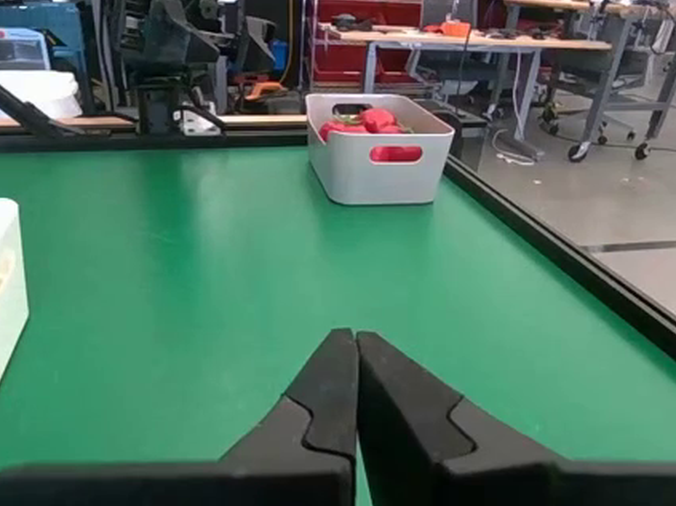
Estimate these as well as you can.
In this photo, does the spot at (584, 278) lie less than 930 mm from the point the shot was taken from? Write 1 for yes and 0 for no.
1

In this photo, does the spot at (516, 390) lie less than 210 mm from the point the shot was taken from? Write 1 for yes and 0 for no.
0

In this photo, does the spot at (489, 391) lie less than 160 mm from the point the shot was taken from? Write 1 for yes and 0 for no.
0

